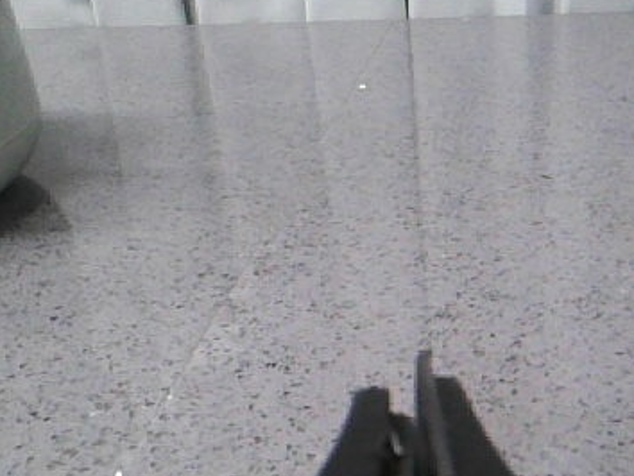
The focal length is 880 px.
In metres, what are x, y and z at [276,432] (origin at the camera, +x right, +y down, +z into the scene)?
(-0.012, 0.058, 0.266)

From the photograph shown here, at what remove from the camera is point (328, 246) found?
14.74 inches

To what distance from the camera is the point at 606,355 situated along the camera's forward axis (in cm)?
28.2

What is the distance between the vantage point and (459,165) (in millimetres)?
440

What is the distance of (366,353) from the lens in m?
0.298

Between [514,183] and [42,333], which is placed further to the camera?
[514,183]

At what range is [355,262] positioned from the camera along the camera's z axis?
358 mm

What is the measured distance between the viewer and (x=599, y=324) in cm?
29.7

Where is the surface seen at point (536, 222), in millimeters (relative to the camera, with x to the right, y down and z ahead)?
(94, -6, 373)

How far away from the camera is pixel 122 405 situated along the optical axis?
0.944ft

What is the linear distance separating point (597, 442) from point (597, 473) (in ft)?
0.041

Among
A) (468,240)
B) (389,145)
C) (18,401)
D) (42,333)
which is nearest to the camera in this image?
(18,401)

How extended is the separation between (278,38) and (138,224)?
35.3 centimetres

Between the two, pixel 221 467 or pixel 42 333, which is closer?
pixel 221 467

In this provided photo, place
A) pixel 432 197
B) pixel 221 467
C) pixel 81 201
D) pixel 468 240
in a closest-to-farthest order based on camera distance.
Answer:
pixel 221 467
pixel 468 240
pixel 432 197
pixel 81 201

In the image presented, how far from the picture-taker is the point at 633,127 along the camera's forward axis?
0.467m

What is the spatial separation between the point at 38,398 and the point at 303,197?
0.551ft

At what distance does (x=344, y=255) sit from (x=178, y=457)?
0.418ft

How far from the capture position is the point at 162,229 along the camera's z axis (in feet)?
1.334

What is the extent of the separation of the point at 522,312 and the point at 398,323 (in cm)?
4.4

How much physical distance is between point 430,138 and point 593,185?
10.6 centimetres

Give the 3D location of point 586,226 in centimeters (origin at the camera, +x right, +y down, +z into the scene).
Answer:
(11.4, -0.5, 36.6)

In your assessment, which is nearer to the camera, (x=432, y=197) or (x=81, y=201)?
(x=432, y=197)
